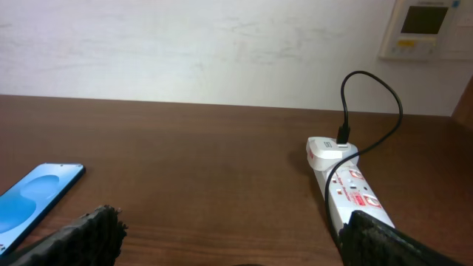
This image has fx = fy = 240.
Relative to my fingertips, how far to the side is the phone?
Answer: Left 26.7 cm
Moving forward 35 cm along where it's aimed, does the hand stay short of the phone?
Answer: Nope
